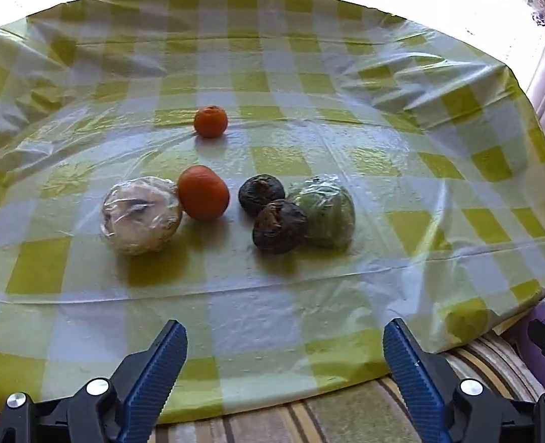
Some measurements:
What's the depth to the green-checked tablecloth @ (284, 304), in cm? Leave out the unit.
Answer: 20.6
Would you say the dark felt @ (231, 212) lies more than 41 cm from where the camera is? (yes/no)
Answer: Not in frame
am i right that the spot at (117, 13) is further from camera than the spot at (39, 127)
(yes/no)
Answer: Yes
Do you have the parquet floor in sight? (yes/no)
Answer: No
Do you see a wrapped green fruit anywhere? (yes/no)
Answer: Yes
